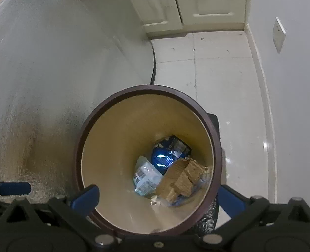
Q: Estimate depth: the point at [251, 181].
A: approx. 63.2 cm
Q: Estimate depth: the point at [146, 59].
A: approx. 83.2 cm
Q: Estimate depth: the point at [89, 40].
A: approx. 44.7 cm
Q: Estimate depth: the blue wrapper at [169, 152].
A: approx. 46.1 cm
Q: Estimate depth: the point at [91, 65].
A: approx. 46.2 cm
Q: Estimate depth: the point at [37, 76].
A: approx. 29.8 cm
